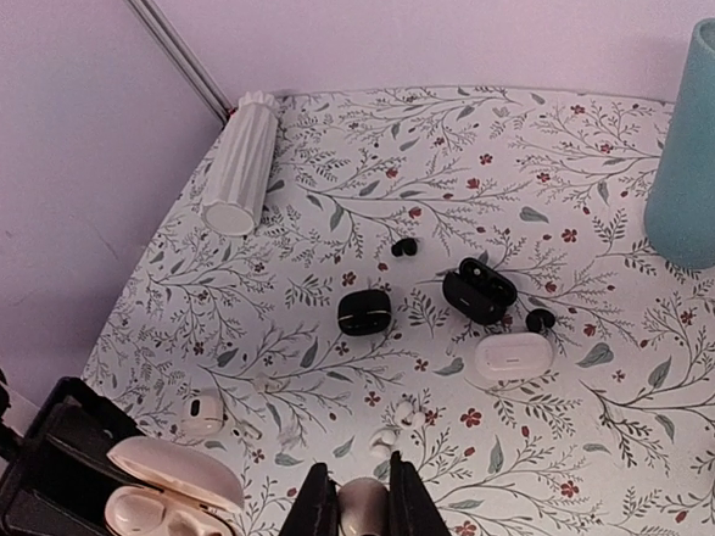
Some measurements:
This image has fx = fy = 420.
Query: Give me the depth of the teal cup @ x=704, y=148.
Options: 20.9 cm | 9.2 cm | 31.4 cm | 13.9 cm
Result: 20.9 cm
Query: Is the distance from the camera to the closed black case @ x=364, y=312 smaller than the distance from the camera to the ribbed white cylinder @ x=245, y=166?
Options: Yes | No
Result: Yes
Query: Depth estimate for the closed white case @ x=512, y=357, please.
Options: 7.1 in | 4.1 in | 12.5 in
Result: 12.5 in
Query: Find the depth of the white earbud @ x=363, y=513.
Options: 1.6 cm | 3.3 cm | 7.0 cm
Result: 7.0 cm
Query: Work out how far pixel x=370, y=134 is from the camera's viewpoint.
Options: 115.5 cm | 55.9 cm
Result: 55.9 cm
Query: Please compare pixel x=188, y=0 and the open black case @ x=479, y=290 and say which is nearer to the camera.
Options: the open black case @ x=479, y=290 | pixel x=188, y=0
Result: the open black case @ x=479, y=290
